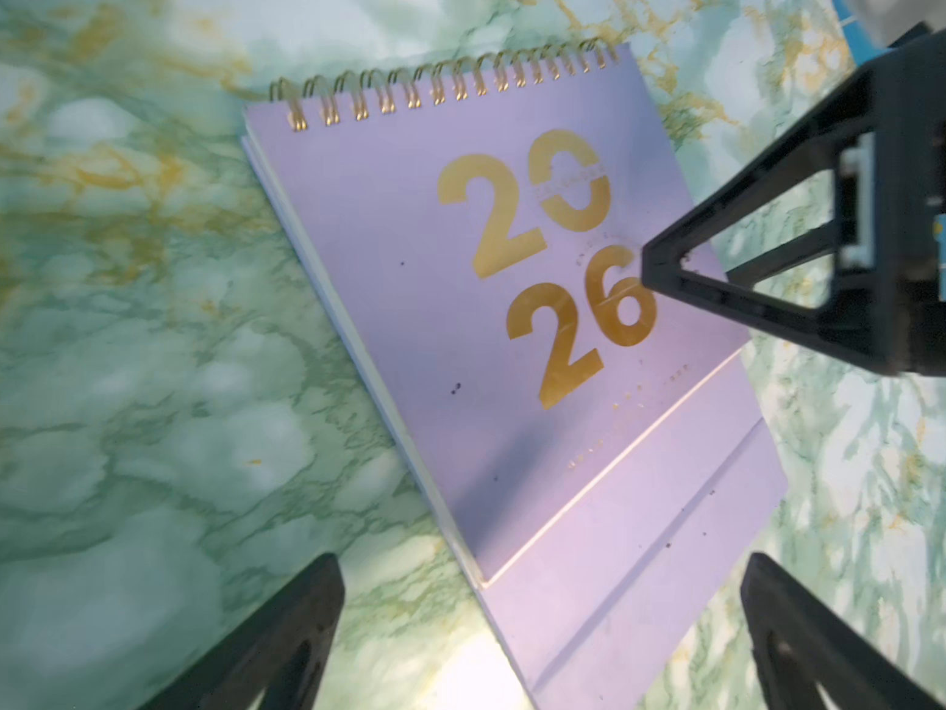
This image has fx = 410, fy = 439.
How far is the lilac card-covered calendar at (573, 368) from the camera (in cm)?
14.8
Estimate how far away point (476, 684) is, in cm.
12.4
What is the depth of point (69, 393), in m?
0.090
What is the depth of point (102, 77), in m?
0.099
